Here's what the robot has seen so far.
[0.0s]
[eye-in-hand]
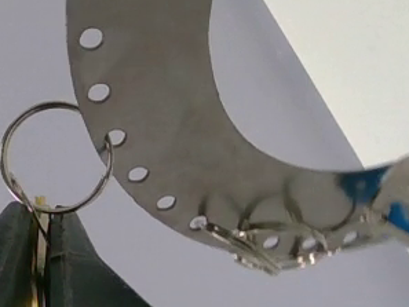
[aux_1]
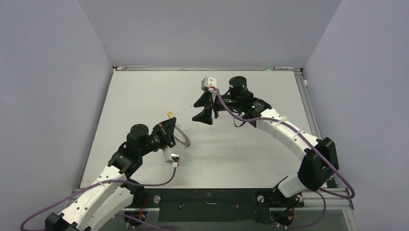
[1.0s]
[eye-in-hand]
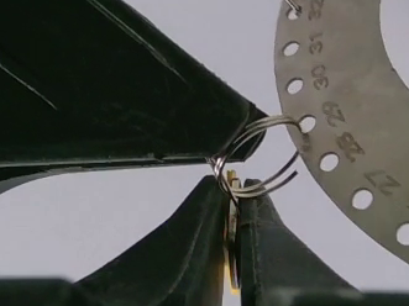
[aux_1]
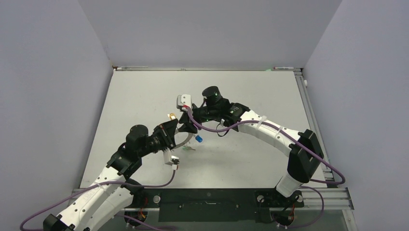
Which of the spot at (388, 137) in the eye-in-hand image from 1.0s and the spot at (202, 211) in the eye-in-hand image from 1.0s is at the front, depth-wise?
spot at (202, 211) in the eye-in-hand image from 1.0s
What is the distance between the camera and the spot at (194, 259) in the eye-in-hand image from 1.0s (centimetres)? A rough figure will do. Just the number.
9
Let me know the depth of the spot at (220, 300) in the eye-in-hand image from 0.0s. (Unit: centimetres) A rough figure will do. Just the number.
67
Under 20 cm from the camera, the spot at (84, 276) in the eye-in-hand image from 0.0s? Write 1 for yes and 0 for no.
1
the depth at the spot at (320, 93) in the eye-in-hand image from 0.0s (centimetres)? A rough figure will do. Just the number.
67
